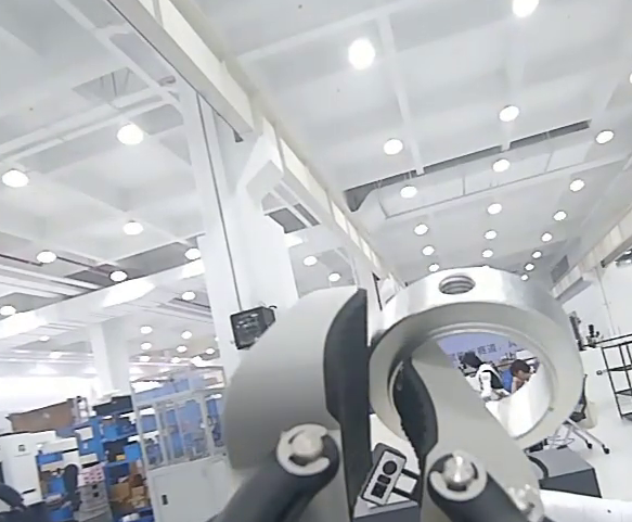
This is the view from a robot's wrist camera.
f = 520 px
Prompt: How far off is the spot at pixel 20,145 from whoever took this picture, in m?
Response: 5.278 m

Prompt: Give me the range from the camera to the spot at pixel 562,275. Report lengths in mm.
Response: 7350 mm

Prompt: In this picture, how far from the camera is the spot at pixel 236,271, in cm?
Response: 591.7 cm

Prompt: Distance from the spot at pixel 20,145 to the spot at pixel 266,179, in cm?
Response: 230.1 cm

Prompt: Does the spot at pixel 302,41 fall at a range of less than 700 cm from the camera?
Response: yep

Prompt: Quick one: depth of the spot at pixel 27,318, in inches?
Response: 295.4 in

